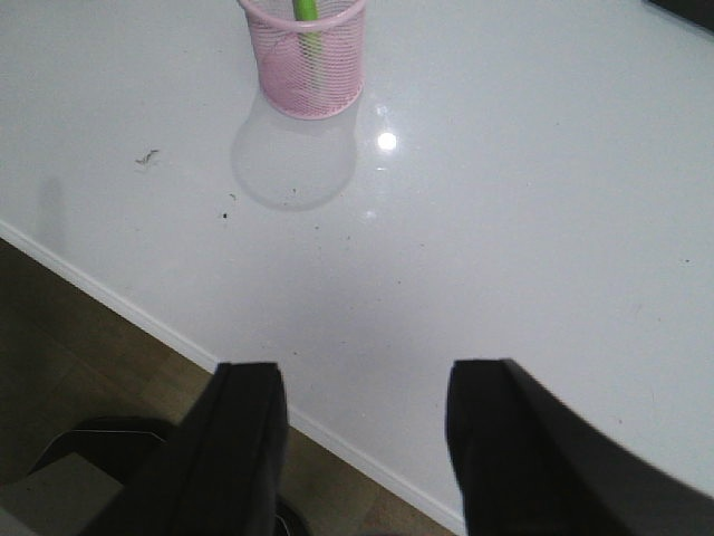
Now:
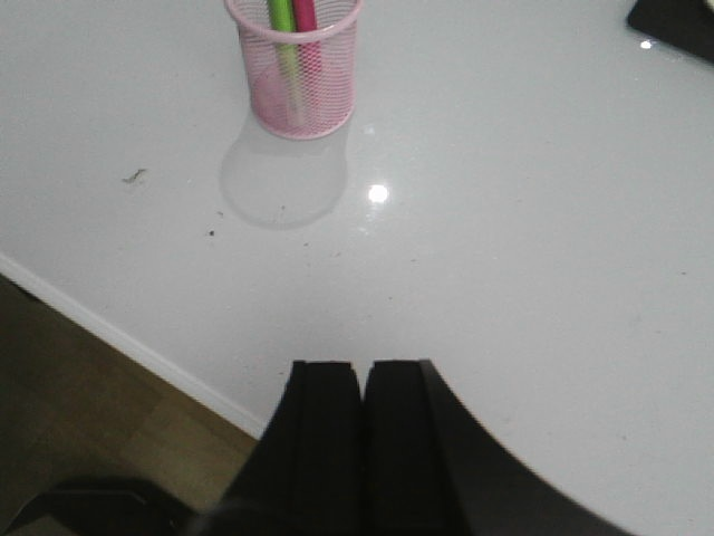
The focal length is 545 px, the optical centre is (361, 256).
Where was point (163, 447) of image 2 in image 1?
[180, 390]
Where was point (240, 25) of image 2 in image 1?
[247, 11]
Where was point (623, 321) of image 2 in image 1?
[620, 306]
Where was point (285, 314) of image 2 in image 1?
[296, 297]
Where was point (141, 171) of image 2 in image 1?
[154, 152]
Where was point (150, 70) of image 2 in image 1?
[158, 44]
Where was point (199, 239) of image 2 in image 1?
[212, 221]
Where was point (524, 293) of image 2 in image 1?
[527, 278]
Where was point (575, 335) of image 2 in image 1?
[573, 320]
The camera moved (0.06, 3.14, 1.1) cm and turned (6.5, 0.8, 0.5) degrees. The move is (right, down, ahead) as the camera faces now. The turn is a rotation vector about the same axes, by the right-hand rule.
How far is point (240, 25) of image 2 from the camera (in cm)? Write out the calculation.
Same point in image 1: (247, 11)
Lens distortion: small
Corrected for the turn = (247, 11) rotated by (-6.5, -0.8, -0.5) degrees = (242, 82)
Parallax in y = 82 − 25 = 57 px
Pixels from centre = 82 − 256 = -174 px
Depth = (focal length × move down − pixels from centre × move ahead) ÷ parallax = (545 × 3.14 − (-174) × 1.1) ÷ 57 = (1711.3 − (-191.4)) ÷ 57 = 1902.7 ÷ 57 = 33.4 cm
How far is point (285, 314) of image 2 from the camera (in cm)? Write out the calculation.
Same point in image 1: (296, 297)
Lens distortion: small
Corrected for the turn = (296, 297) rotated by (-6.5, -0.8, -0.5) degrees = (288, 361)
Parallax in y = 361 − 314 = 47 px
Pixels from centre = 361 − 256 = 105 px
Depth = (focal length × move down − pixels from centre × move ahead) ÷ parallax = (545 × 3.14 − 105 × 1.1) ÷ 47 = (1711.3 − 115.5) ÷ 47 = 1595.8 ÷ 47 = 34.0 cm
